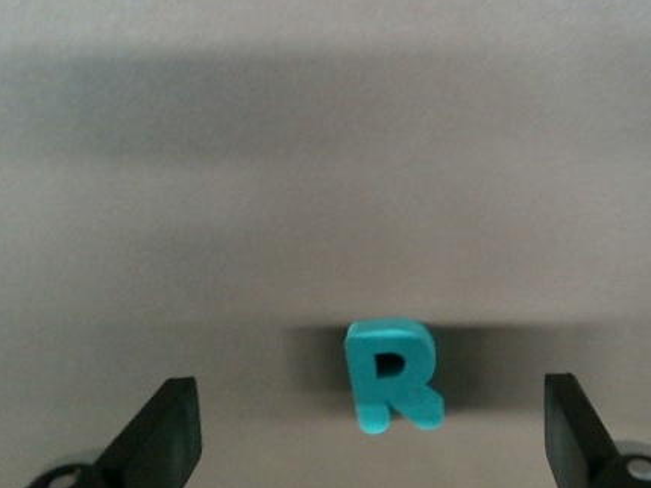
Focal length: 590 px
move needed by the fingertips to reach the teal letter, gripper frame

right by 0.4 cm, up by 0.5 cm, forward by 0.9 cm

